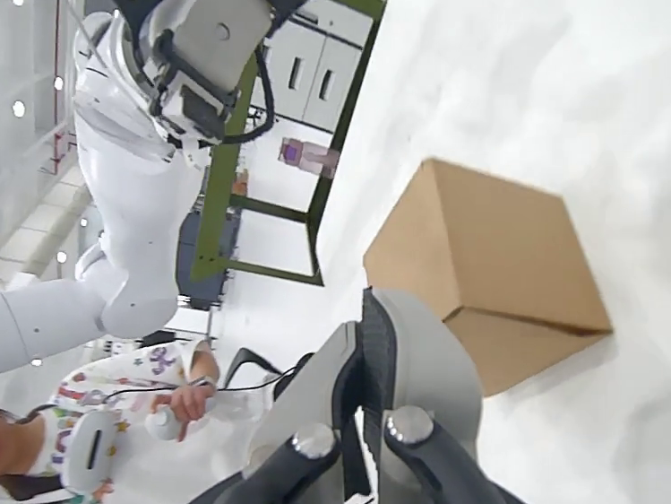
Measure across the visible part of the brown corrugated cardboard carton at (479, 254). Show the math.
Physical size ~ 10.9 cm
Edge pixels: (408, 187), (580, 349)
Apparent size = sqrt((580 - 408)**2 + (349 - 187)**2) = 236 px
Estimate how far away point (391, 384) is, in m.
0.093
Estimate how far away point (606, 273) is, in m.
0.188
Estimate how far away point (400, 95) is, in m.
0.432
